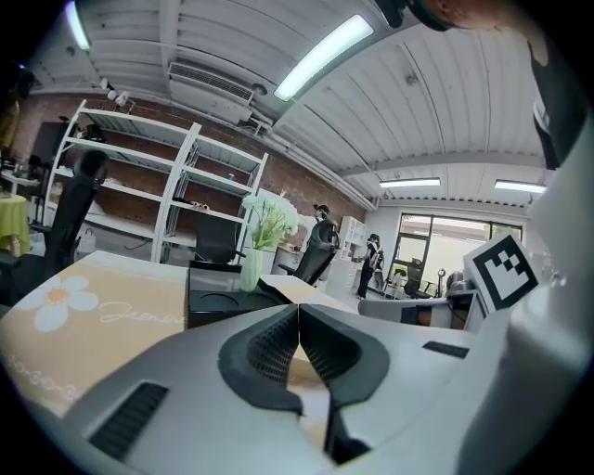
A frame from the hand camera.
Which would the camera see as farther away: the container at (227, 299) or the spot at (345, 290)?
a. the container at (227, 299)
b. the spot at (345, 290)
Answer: b
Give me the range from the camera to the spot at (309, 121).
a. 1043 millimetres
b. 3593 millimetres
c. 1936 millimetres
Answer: c
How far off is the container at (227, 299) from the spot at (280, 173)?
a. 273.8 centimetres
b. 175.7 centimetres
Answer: a
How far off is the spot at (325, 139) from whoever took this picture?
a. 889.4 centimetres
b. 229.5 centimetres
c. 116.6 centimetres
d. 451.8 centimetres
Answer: b
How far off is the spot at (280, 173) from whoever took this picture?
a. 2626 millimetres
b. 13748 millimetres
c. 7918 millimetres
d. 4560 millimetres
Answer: a
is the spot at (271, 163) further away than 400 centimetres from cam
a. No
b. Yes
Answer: a
